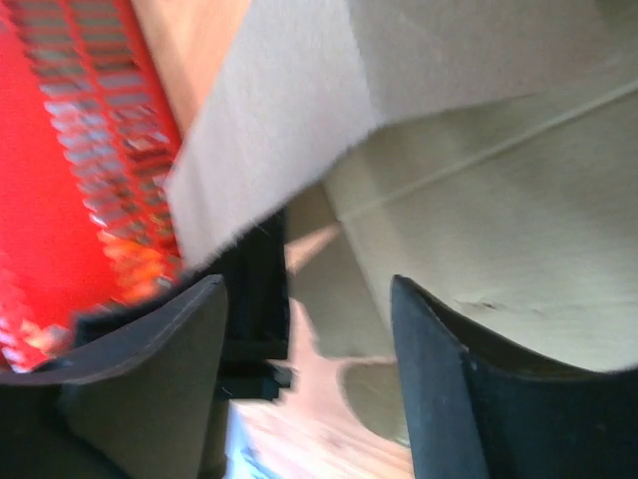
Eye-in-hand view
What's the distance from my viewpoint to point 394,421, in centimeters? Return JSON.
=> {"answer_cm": 29.6}
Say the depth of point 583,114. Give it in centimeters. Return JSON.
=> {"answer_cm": 13.7}
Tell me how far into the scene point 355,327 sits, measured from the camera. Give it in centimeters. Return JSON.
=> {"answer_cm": 29.4}
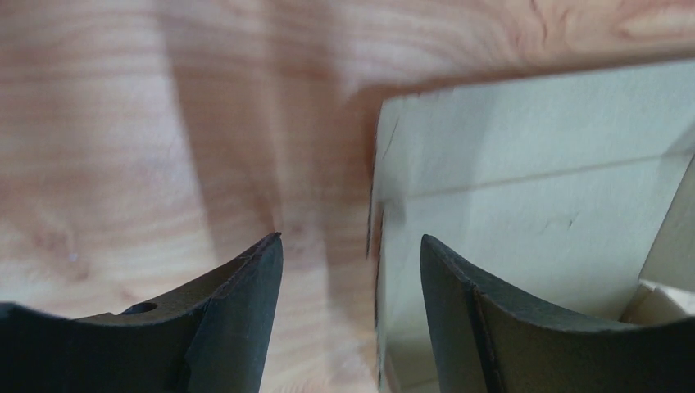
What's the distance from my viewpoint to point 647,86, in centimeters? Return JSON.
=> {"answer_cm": 15.6}
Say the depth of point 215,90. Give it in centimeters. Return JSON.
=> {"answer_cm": 12.1}
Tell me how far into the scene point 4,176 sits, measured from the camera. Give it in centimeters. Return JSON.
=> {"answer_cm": 11.8}
